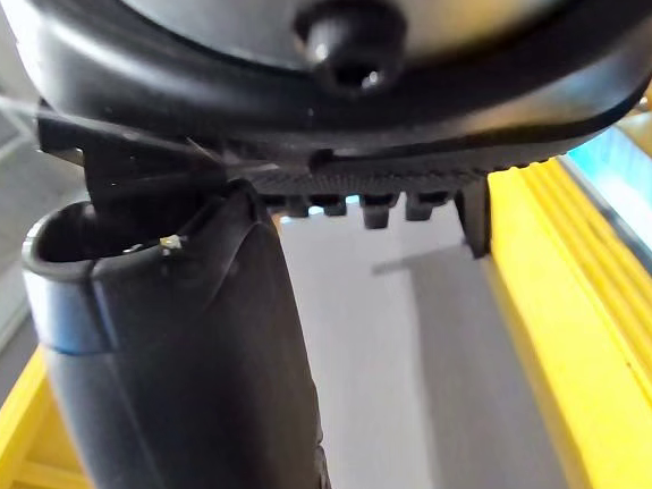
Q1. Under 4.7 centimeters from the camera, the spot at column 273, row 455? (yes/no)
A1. No

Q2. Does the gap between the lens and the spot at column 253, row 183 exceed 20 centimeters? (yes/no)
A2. No

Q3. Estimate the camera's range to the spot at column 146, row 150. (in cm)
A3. About 6.9 centimeters

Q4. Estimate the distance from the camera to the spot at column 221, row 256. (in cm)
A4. About 6.0 centimeters

